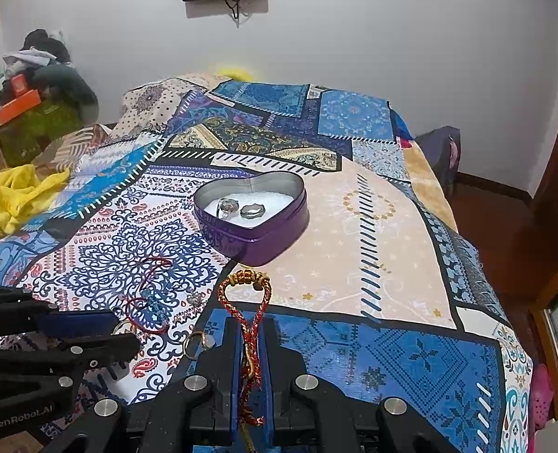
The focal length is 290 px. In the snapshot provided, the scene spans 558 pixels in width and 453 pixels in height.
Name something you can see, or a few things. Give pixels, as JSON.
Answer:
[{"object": "red-and-gold braided cord bracelet", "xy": [245, 281]}]

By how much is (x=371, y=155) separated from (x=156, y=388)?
0.602 meters

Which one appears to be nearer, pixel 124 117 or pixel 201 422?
pixel 201 422

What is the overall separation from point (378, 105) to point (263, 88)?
0.347 m

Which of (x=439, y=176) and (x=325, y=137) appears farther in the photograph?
(x=439, y=176)

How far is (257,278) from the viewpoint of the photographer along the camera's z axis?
14.4 centimetres

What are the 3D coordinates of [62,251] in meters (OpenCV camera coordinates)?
(-0.197, 0.018, 0.206)

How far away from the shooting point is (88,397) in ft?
0.378

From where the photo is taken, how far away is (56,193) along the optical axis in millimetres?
489

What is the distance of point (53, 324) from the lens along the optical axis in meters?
0.124

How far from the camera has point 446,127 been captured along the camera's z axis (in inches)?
47.78

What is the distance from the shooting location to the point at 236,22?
115.4 cm

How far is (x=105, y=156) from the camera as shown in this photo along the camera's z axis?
0.561m

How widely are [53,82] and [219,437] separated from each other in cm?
184.3

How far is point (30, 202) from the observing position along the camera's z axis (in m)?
0.429

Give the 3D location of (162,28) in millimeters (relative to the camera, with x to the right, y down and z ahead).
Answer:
(-566, -1084, 1163)

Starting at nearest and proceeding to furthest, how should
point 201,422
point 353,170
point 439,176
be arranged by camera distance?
point 201,422
point 353,170
point 439,176

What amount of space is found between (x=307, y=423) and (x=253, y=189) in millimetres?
235
